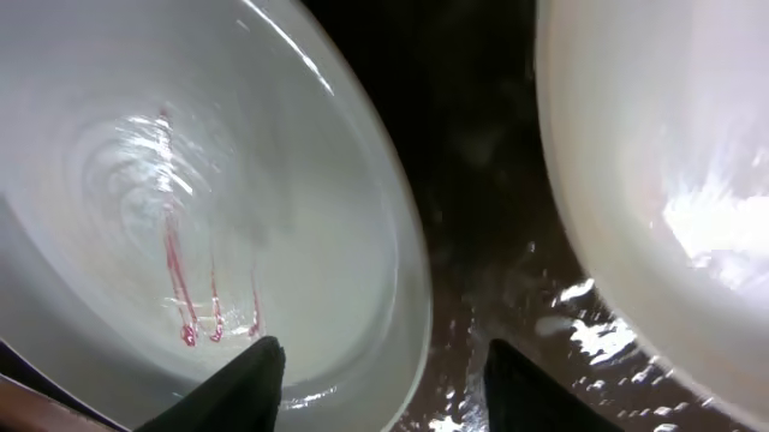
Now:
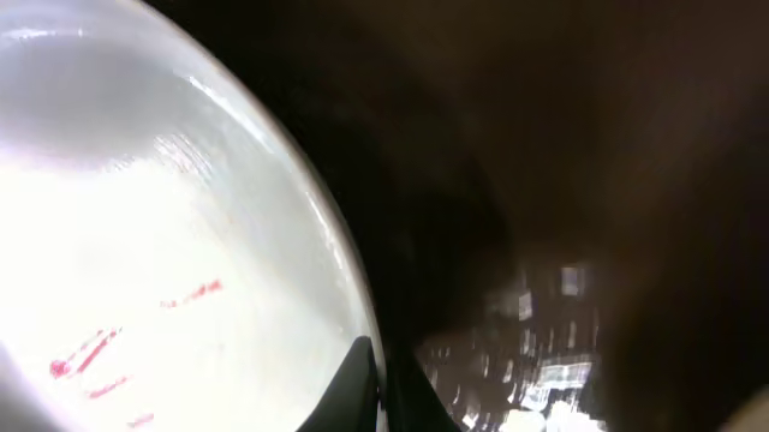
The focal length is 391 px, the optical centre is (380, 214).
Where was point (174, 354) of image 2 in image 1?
[128, 202]
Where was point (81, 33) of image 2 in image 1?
out of view
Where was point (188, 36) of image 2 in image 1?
out of view
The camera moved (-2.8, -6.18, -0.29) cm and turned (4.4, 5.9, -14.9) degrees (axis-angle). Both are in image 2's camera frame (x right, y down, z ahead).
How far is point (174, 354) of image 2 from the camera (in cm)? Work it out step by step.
In image 1: (128, 202)
Lens distortion: small
With the camera's turn undone = (128, 202) rotated by (-4.4, -5.9, 14.9) degrees = (78, 158)
Disparity in y = 158 - 354 = -196 px
Pixels from centre = 158 - 214 = -56 px
Depth = (focal length * move down - pixels from centre * move ahead) / disparity = (391 * (-6.18) - (-56) * (-0.29)) / (-196) = (-2416.38 - 16.24) / (-196) = -2432.62 / (-196) = 12.4 cm
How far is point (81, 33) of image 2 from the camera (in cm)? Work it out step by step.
In image 1: out of view, so can't triangulate
Depth: about 9.8 cm
